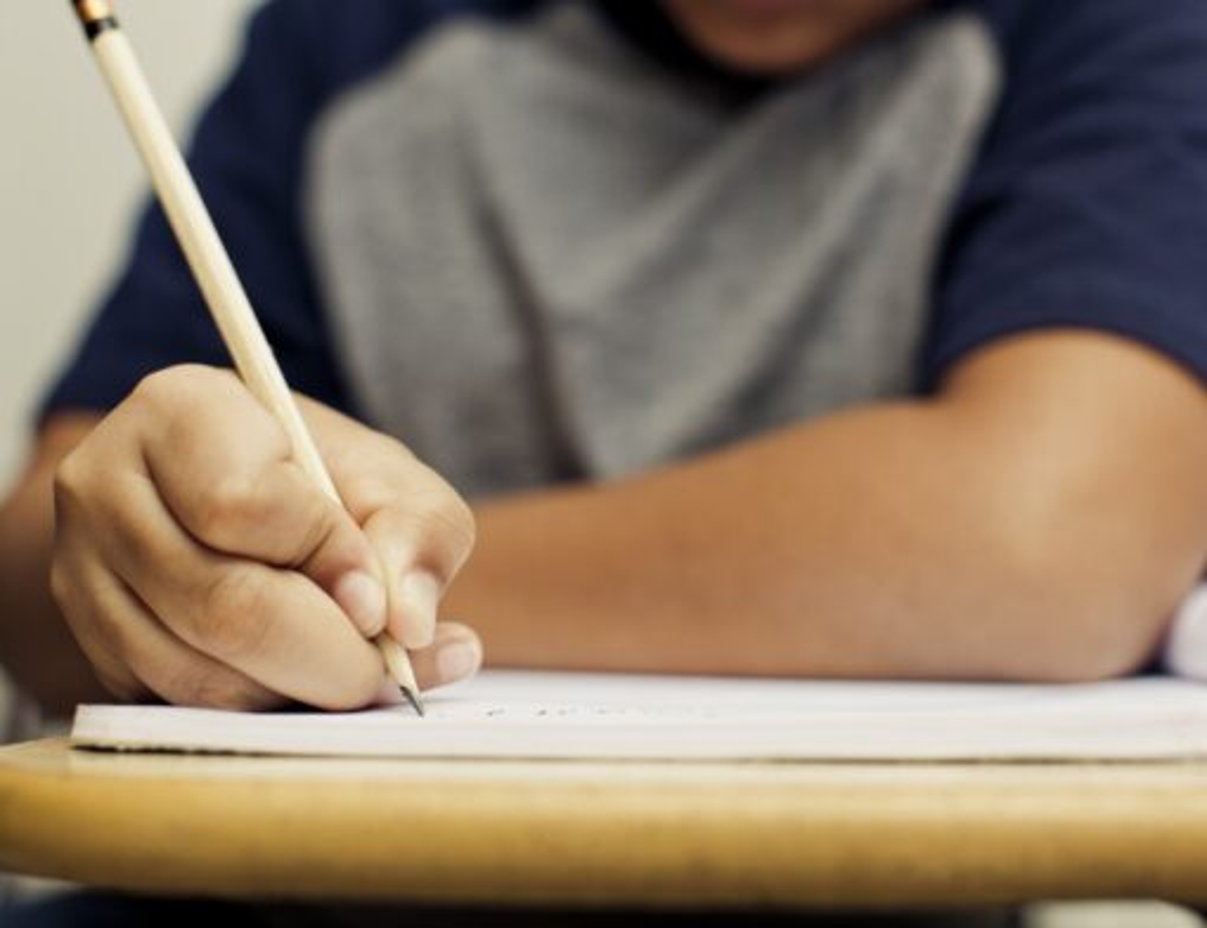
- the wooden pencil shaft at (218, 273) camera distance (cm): 47.3
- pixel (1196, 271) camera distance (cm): 69.1
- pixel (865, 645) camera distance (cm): 61.2
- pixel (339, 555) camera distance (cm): 45.8
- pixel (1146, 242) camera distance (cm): 70.0
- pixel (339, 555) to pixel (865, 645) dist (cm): 19.9
